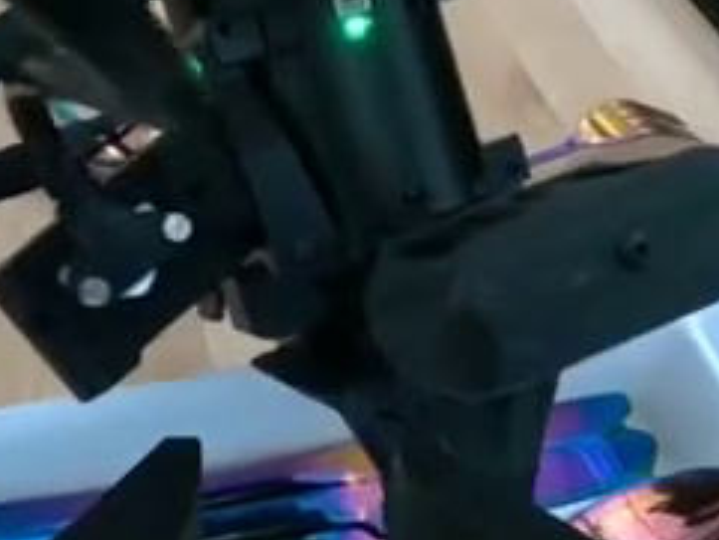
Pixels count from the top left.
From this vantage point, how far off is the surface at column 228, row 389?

Approximately 28.1 centimetres.

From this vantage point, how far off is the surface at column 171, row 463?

Approximately 9.4 centimetres.

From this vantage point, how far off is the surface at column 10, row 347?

Approximately 33.2 centimetres.

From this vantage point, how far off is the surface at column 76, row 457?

Approximately 27.7 centimetres.

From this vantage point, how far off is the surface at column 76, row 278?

Approximately 17.6 centimetres.

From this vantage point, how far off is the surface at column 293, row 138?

Approximately 18.8 centimetres.

